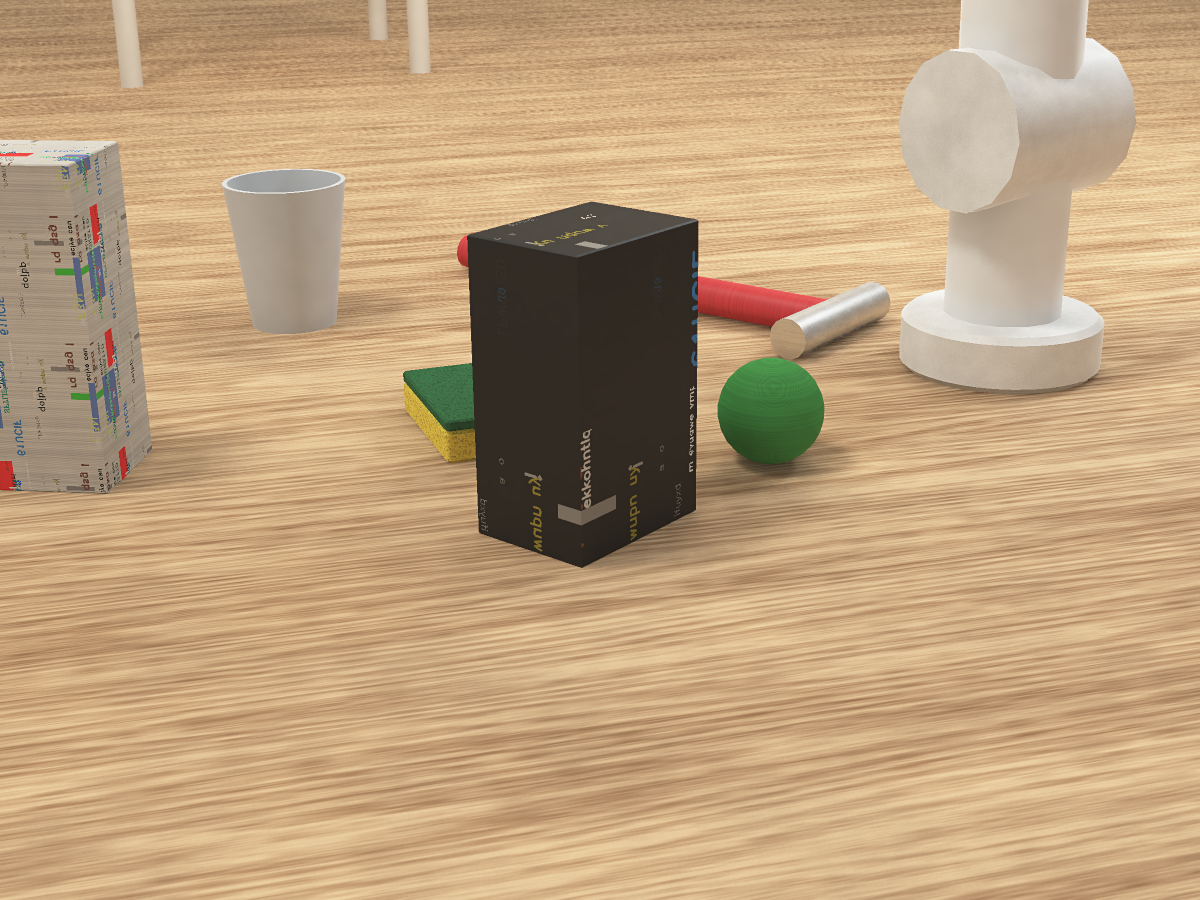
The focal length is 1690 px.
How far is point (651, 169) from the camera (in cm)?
165.6
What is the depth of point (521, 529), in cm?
80.2
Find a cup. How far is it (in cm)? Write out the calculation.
Location: (288, 245)
Opposite edges: (237, 251), (340, 251)
Span in pixels = 340 - 237 = 103 px
Physical span: about 6.8 cm
Depth = focal length * physical span / span in pixels = 1690 * 6.8 / 103 = 111.6 cm
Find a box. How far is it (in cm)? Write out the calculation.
Location: (584, 377)
Opposite edges: (583, 204), (583, 567)
Span in pixels = 567 - 204 = 363 px
Physical span: about 17.5 cm
Depth = focal length * physical span / span in pixels = 1690 * 17.5 / 363 = 81.5 cm
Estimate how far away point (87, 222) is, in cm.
83.9
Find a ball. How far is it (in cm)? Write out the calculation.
Location: (771, 410)
Opposite edges: (771, 357), (771, 463)
Span in pixels = 463 - 357 = 106 px
Physical span: about 5.6 cm
Depth = focal length * physical span / span in pixels = 1690 * 5.6 / 106 = 89.3 cm
